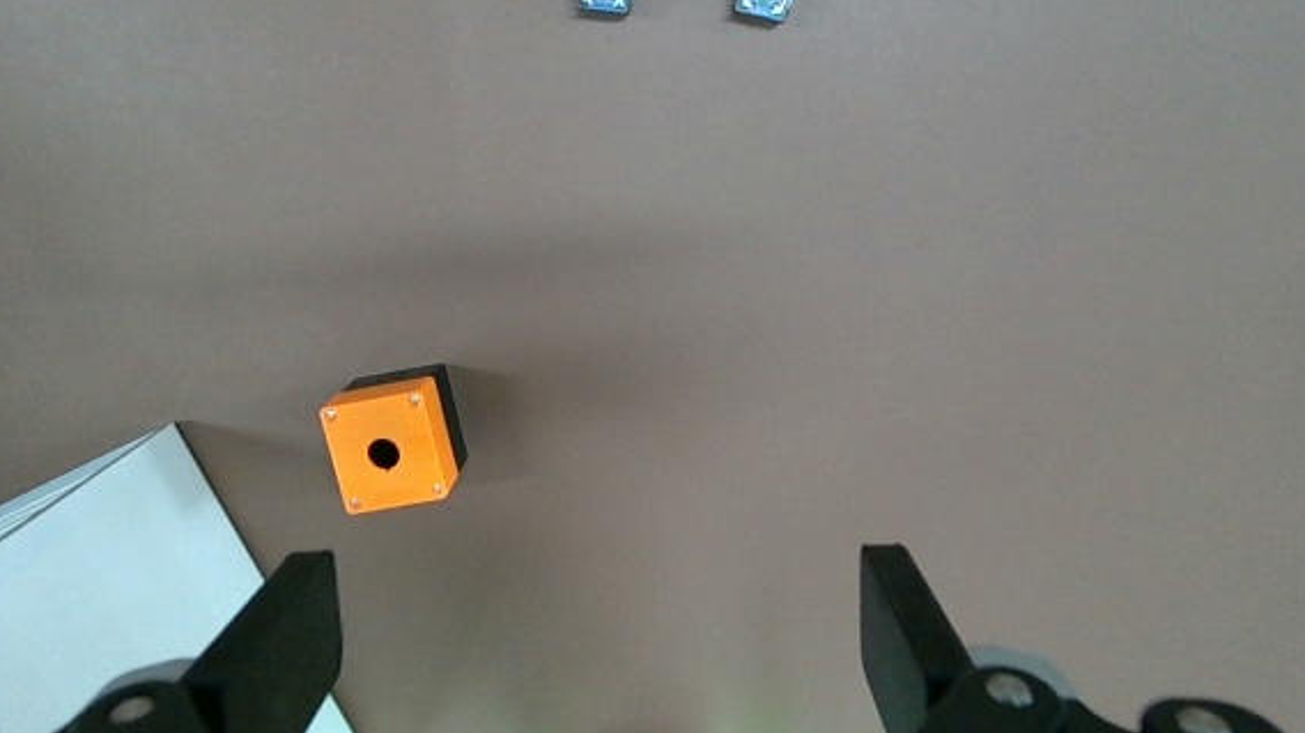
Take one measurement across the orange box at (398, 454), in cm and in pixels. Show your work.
Actual size ≈ 9.0 cm
Opposite edges: (379, 376), (410, 503)
Size in the image = √((410 - 379)² + (503 - 376)²) = 131 px
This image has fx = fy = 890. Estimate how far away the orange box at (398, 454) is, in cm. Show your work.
Distance from the camera = focal length · actual size / size in the image = 890 · 9.0 / 131 = 61.1 cm
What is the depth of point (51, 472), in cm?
66.6
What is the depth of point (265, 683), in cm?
12.2
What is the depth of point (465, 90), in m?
0.614
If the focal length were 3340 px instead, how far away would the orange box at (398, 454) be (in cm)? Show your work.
Distance from the camera = focal length · actual size / size in the image = 3340 · 9.0 / 131 = 229.5 cm
